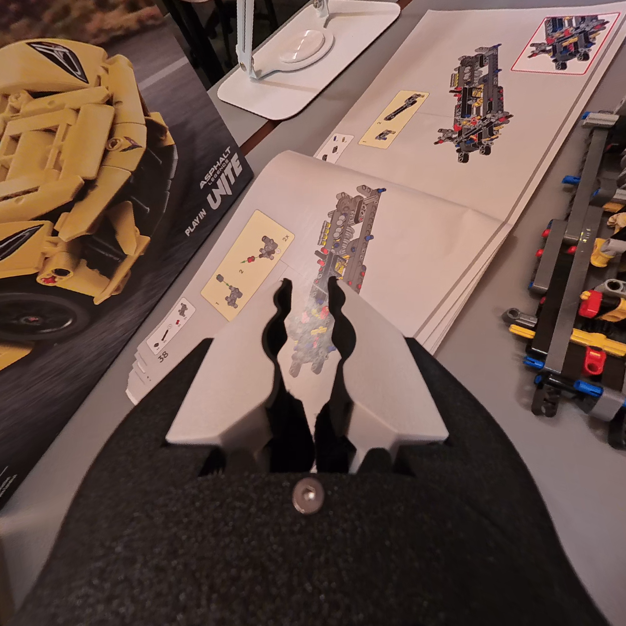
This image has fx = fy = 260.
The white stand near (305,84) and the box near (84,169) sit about 278 millimeters from each other.
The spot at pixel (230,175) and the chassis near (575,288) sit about 288 millimeters from each other.
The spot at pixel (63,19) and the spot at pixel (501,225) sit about 285 millimeters from each other.
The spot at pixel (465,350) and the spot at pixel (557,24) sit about 332 millimeters from each other.
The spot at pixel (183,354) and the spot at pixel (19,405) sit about 118 millimeters from each other.
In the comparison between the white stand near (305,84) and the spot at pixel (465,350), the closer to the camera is the spot at pixel (465,350).
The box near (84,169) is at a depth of 174 millimeters.
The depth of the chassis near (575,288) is 155 millimeters.
